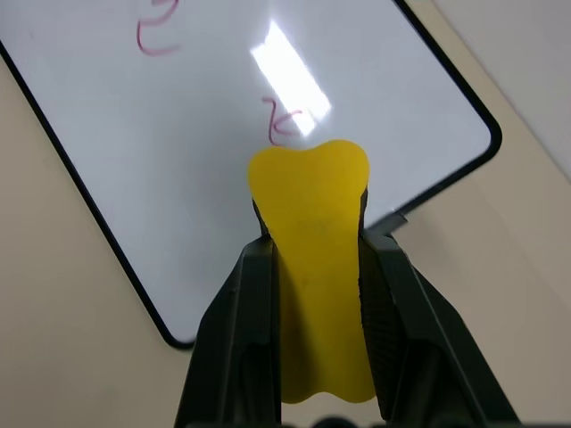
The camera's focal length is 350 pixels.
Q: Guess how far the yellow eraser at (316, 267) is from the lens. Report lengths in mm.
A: 87
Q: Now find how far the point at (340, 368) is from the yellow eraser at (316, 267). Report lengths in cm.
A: 2.4
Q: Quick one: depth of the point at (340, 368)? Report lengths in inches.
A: 3.3
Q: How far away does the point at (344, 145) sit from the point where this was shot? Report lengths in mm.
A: 98
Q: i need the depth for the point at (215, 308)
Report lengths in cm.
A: 6.7
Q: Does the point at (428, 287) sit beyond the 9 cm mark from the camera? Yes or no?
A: no
